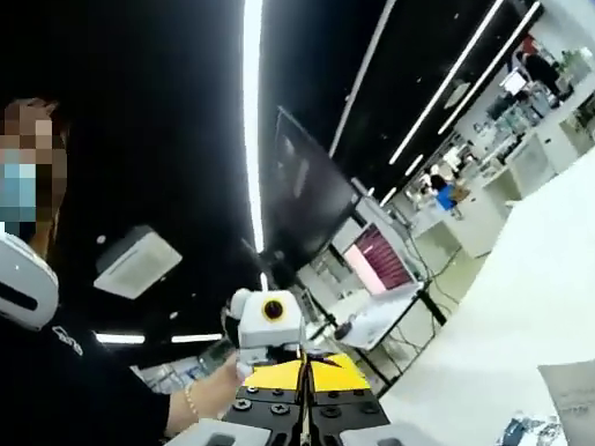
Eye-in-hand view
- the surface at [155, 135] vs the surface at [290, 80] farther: The surface at [290, 80]
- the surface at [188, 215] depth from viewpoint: 2.89 m
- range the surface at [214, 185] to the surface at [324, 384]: 2.97 m
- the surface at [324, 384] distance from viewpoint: 0.08 m
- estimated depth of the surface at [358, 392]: 0.07 m
